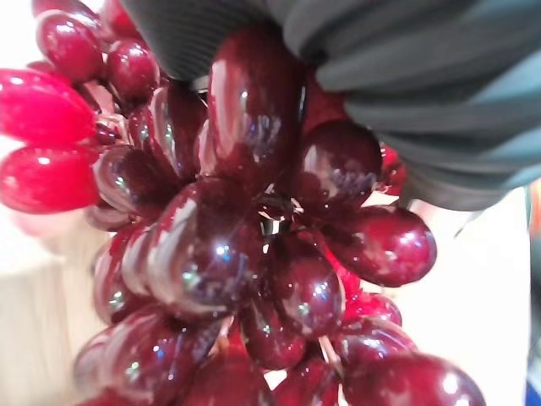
[request] Along the viewing direction, how far away is the point at (397, 41) (cm)? No need to be exact. Digits only.
[reply] 4
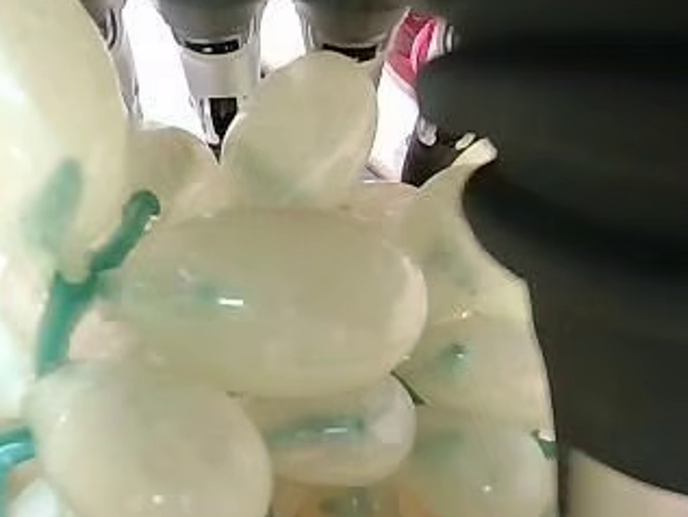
[request] Along the viewing direction, how far away is the point at (72, 363) (cm)? No need to be exact. Digits only.
[reply] 8
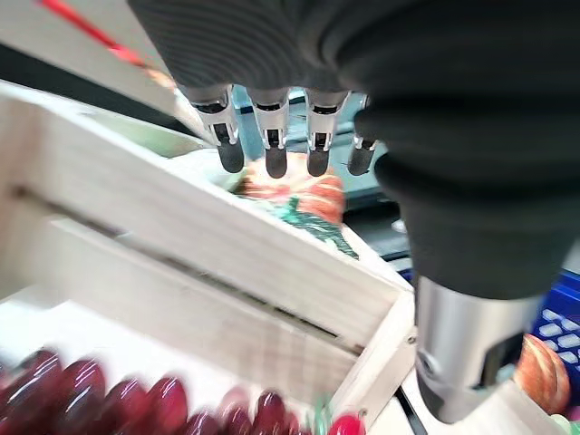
[request] Along the viewing direction, how far away is the point at (468, 242) (cm)? No need to be exact. Digits only.
[reply] 5
